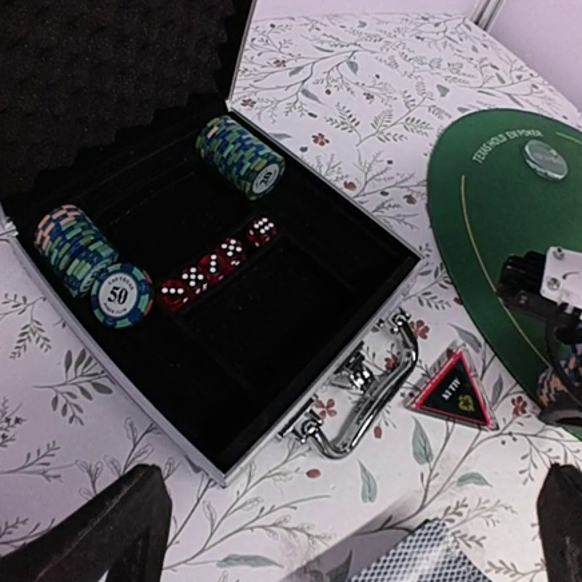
- What is the case @ 91,60's position relative to the fingertips, in the tool frame? Measure in millimeters.
- 151 mm to the left, 101 mm up, 181 mm forward
- How far to the side of the end effector does the dark triangular marker @ 453,397 lie? Measure in millimeters.
- 67 mm to the right
